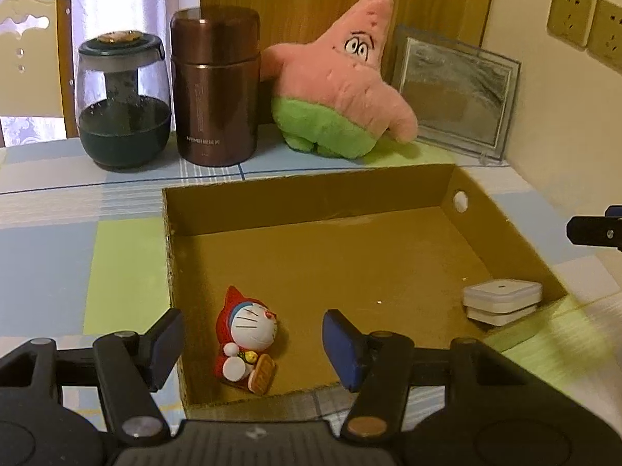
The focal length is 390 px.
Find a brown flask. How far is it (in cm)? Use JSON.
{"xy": [214, 87], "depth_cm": 43.0}
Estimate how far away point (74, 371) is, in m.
0.086
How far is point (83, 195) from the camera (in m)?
0.427
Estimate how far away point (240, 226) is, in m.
0.393
